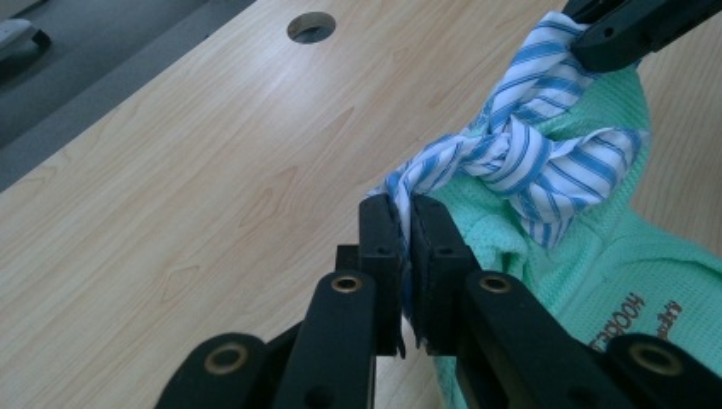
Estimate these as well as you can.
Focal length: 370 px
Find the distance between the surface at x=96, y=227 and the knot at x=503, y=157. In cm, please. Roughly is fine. Roughly 30 cm in a straight line.
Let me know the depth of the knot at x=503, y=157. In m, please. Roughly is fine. Its depth is about 0.10 m.
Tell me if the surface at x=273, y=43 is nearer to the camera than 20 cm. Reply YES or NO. NO.
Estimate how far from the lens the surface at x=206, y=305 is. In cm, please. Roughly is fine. I'd say 24 cm.
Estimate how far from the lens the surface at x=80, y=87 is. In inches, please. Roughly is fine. Approximately 47 in.
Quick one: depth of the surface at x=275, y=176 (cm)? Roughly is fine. It's roughly 28 cm from the lens.
